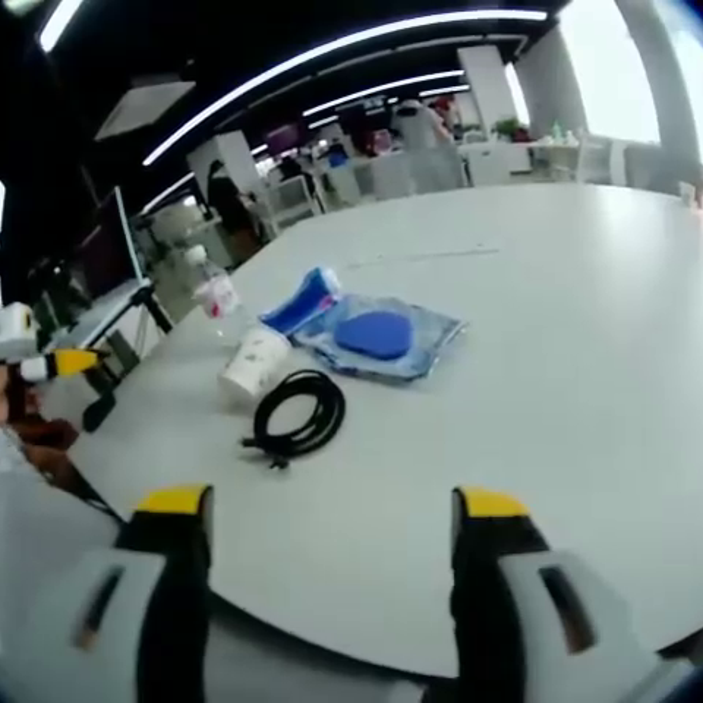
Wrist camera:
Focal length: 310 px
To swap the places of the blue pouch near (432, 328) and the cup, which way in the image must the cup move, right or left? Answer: right
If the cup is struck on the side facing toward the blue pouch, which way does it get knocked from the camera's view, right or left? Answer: left
